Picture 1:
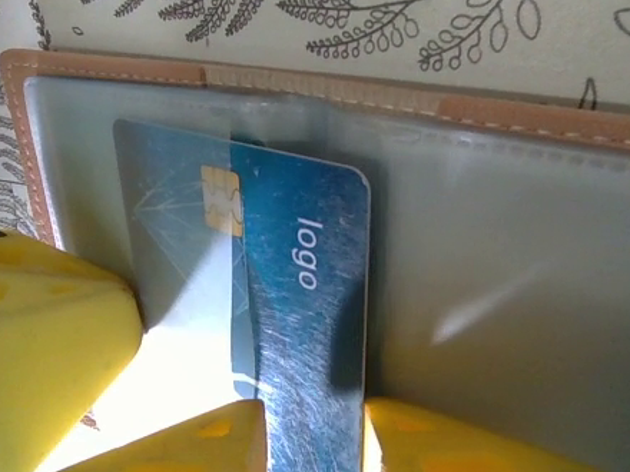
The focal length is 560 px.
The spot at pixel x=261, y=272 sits 101 mm from the camera.
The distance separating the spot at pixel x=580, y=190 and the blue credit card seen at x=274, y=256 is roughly 50 mm.
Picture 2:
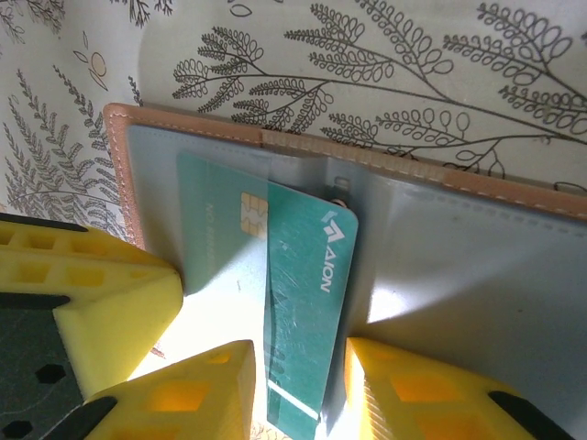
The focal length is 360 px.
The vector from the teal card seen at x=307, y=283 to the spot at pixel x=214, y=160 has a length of 40 mm.
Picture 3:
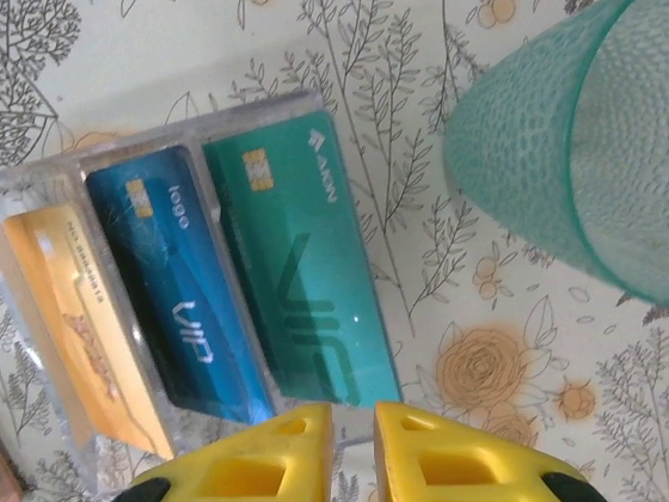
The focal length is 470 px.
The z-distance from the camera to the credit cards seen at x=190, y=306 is 141 mm.
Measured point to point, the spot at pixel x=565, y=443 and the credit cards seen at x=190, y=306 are 198 mm apart.
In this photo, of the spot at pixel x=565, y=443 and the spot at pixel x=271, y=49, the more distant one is the spot at pixel x=565, y=443.
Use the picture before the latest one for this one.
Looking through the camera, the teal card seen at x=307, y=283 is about 91 mm away.
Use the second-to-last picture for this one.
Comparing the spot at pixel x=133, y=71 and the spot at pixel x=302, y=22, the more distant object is the spot at pixel x=133, y=71.
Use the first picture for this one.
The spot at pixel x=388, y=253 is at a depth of 89 mm.
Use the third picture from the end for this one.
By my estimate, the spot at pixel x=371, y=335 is 97 mm from the camera.
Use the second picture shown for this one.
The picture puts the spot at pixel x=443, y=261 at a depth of 73 mm.
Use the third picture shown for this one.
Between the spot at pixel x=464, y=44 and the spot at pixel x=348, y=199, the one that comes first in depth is the spot at pixel x=348, y=199.
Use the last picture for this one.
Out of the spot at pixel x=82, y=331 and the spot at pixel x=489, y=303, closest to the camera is the spot at pixel x=82, y=331.
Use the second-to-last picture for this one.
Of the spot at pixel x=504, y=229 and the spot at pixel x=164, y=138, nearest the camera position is the spot at pixel x=504, y=229.
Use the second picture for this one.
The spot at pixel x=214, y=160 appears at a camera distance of 93 mm.
